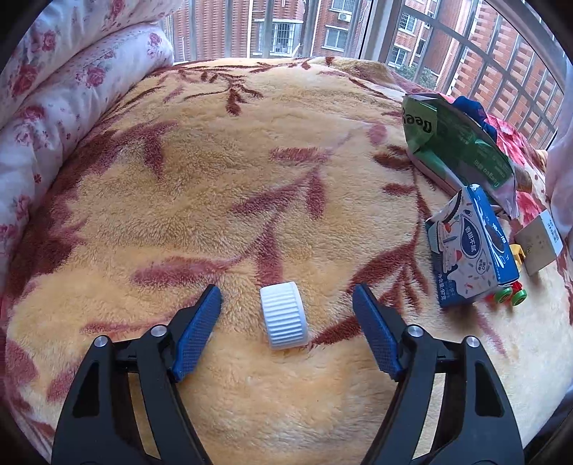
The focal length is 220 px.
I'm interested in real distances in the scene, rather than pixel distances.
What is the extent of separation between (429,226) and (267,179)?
0.131 meters

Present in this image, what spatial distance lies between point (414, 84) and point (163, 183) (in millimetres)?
557

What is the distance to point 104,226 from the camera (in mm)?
127

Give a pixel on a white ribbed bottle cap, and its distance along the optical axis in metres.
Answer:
(284,314), 0.085 metres

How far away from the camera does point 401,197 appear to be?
164 mm

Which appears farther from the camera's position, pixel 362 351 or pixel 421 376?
pixel 362 351

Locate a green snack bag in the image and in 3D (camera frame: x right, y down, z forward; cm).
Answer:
(455, 150), at (17.9, -8.8, 17.5)

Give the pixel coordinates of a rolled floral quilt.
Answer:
(61, 92)

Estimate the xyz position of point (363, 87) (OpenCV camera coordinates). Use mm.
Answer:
(126, -245, 297)

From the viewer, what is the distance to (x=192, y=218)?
13.7cm

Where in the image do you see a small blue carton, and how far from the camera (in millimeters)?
(469, 250), 104 millimeters

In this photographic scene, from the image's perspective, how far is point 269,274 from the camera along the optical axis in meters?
0.125

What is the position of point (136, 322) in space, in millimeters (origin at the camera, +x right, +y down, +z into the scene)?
(-76, 45, 85)

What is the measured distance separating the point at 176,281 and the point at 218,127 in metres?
0.135

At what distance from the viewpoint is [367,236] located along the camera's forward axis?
0.468 feet

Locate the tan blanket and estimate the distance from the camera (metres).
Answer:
(229, 186), 0.149 metres

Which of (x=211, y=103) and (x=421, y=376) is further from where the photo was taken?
(x=211, y=103)

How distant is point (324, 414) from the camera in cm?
7.1

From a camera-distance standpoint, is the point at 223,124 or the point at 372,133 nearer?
the point at 223,124

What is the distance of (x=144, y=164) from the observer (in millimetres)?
153

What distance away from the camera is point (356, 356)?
0.306ft

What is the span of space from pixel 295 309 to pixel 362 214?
0.303ft
